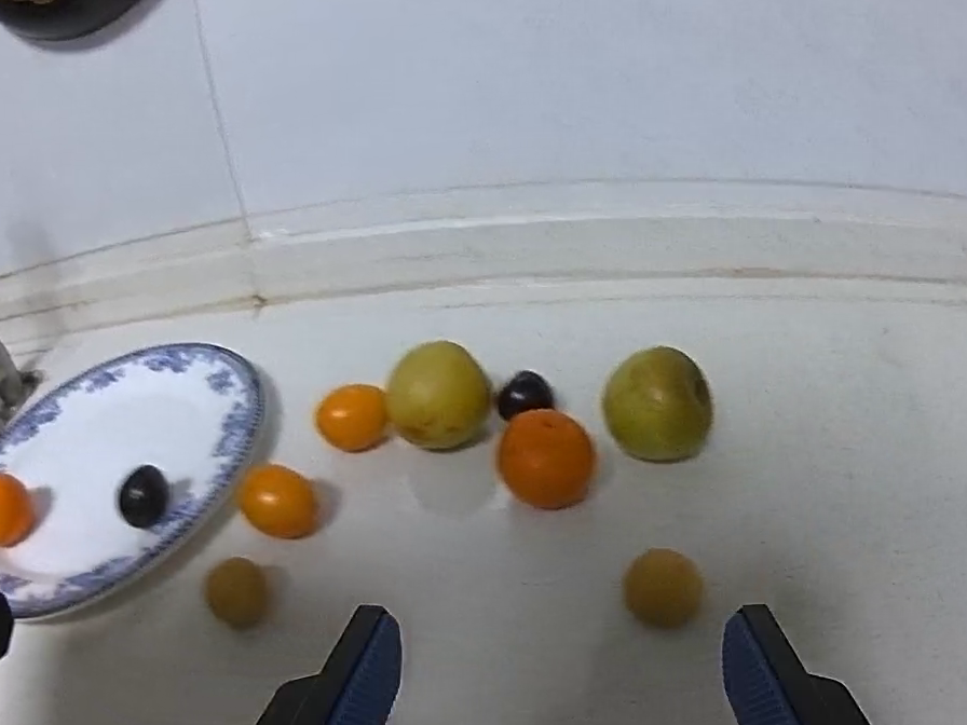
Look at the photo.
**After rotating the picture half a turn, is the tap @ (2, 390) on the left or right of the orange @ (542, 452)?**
Right

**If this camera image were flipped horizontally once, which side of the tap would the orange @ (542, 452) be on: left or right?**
Left

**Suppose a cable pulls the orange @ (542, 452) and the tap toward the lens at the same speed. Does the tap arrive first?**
No

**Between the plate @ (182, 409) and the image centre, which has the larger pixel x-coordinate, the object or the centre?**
The centre

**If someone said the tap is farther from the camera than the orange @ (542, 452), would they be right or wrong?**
Right

